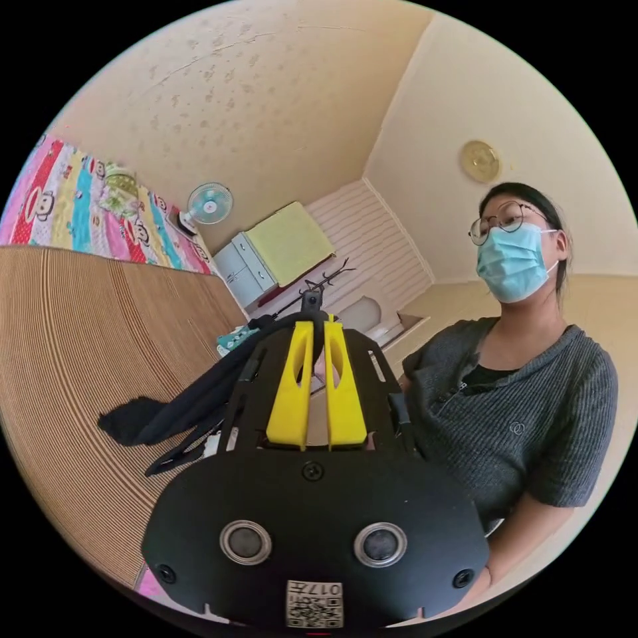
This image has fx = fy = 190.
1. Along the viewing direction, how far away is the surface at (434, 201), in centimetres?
The camera is 187.1 cm from the surface at (434, 201).
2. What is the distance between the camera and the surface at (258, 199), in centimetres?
Somewhere near 196.8 cm.
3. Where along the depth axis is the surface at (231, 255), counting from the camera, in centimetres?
Close to 245.7 cm.
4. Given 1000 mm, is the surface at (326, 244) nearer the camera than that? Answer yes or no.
No
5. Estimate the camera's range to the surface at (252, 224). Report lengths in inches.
It's 96.3 in away.
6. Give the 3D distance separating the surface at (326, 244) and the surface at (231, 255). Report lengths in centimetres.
I'd say 144.7 cm.
